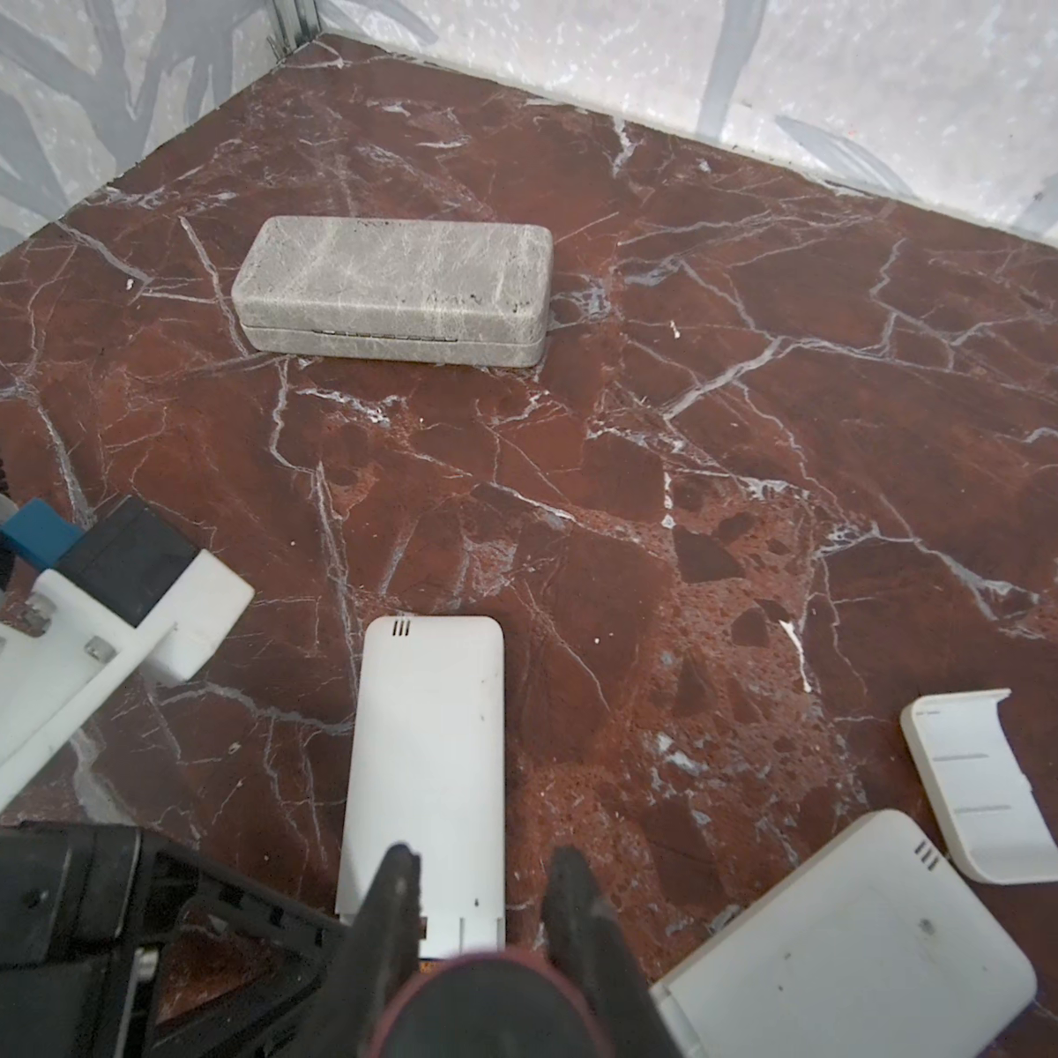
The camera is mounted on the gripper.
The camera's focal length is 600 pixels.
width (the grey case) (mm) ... 71
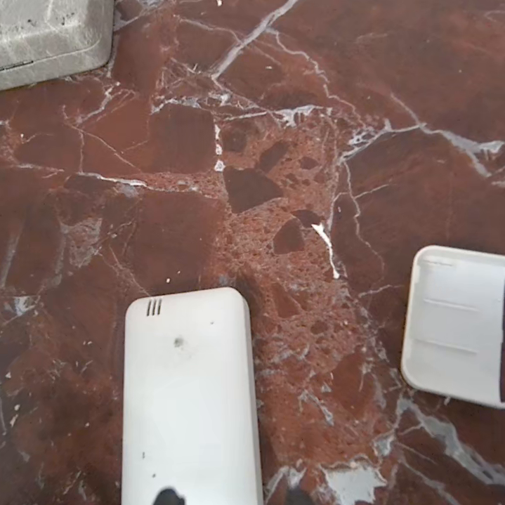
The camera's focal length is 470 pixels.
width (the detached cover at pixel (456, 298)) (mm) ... 39
